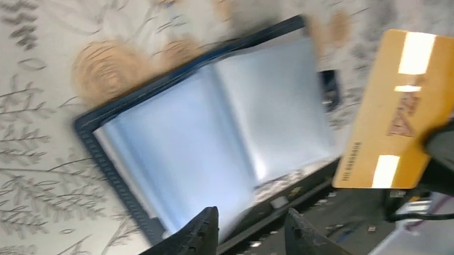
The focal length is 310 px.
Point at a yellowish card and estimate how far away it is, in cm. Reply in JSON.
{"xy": [423, 65], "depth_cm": 14.7}
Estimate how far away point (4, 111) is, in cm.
13.7
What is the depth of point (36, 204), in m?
0.154
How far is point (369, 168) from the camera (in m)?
0.176
